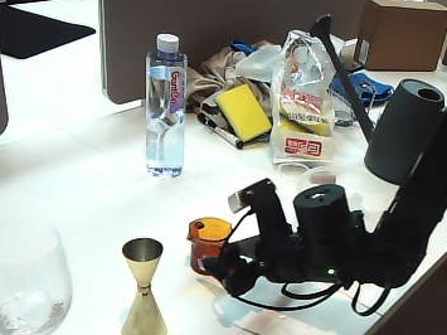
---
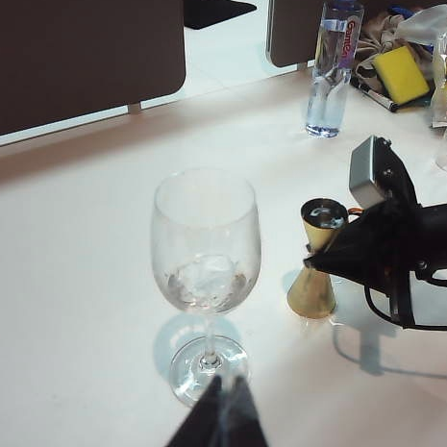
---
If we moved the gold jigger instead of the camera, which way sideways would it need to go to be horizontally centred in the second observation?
Left
